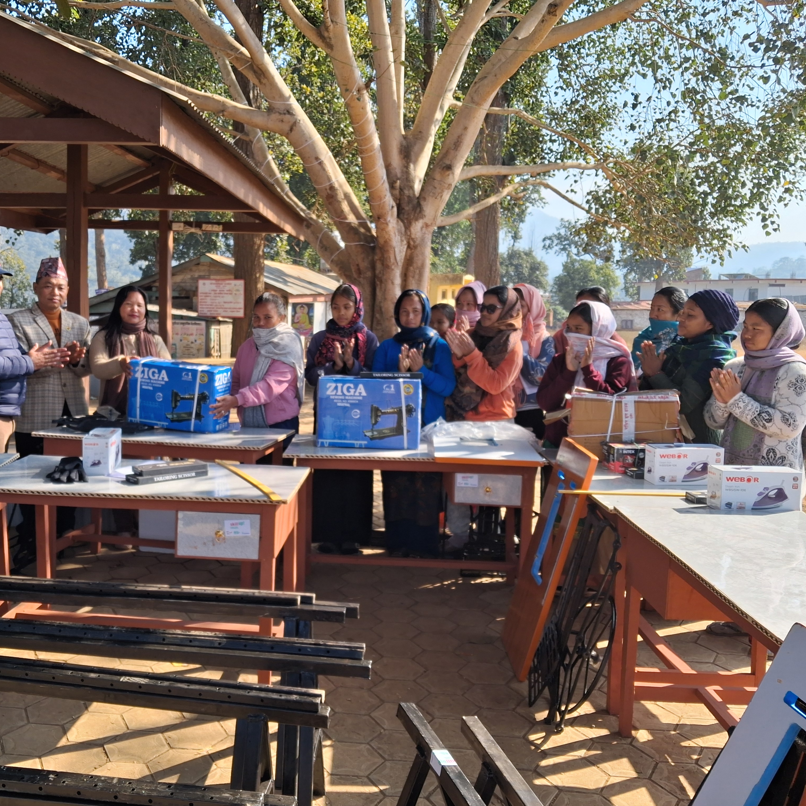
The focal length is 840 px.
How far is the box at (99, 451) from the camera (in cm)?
339.5
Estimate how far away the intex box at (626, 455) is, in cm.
373.2
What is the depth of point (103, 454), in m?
3.34
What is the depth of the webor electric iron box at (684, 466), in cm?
343.0
